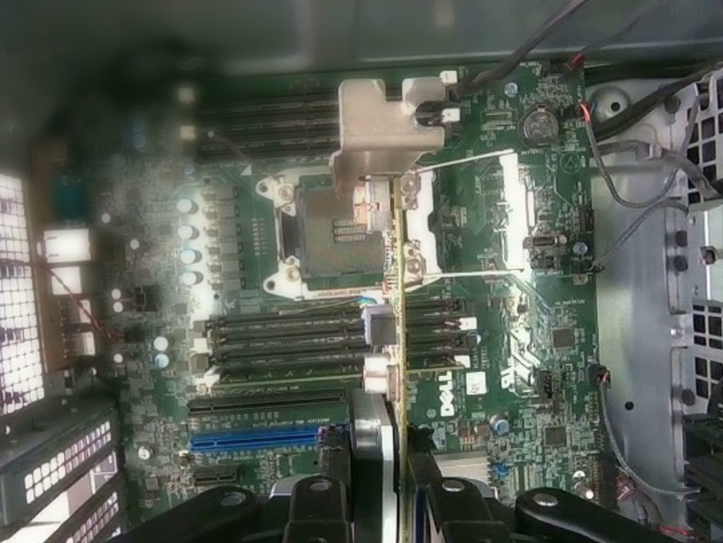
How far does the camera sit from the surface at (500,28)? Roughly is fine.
268 mm

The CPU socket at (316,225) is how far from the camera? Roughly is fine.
302 mm

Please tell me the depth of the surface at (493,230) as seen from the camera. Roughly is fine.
308 mm

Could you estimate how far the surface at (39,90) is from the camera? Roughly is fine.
233 mm

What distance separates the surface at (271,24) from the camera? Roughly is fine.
252 mm

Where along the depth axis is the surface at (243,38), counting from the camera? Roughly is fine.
265 mm

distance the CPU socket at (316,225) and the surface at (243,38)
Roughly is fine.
103 mm

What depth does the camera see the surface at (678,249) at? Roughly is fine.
330 mm

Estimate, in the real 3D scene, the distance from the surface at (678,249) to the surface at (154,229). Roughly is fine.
317 mm

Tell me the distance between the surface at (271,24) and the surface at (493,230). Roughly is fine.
161 mm

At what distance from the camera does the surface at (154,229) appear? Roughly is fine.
299 mm

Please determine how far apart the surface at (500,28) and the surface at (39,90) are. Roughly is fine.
221 mm

